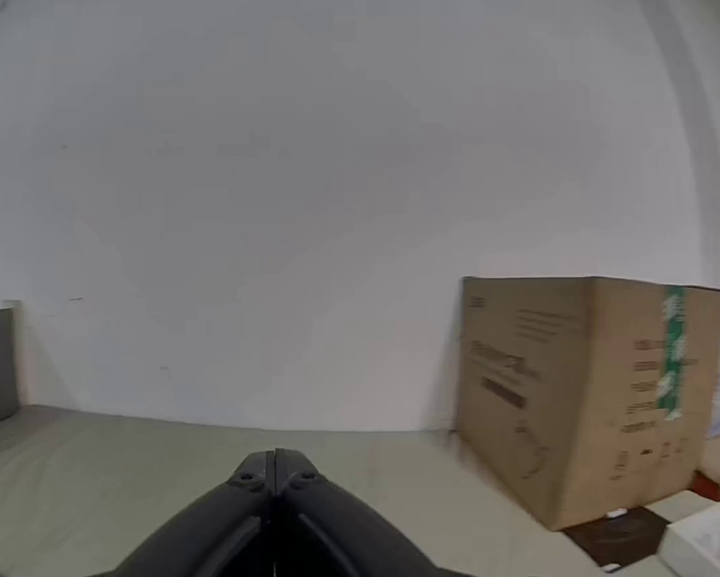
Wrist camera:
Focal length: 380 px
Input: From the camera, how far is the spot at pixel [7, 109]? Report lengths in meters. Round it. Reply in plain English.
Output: 0.92 m from the camera.
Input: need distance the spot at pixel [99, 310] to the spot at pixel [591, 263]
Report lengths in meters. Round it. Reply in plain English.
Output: I'd say 1.74 m.
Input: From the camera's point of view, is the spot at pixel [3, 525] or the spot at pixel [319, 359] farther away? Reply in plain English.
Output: The spot at pixel [319, 359] sits farther back.
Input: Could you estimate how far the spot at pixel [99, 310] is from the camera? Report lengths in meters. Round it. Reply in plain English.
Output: 1.02 m from the camera.
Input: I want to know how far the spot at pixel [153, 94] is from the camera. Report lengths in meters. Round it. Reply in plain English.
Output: It's about 1.04 m away.
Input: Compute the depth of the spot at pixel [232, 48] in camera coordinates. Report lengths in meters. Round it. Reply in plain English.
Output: That's 1.08 m.
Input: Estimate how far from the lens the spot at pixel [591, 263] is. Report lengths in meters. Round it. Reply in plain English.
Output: Roughly 1.29 m.
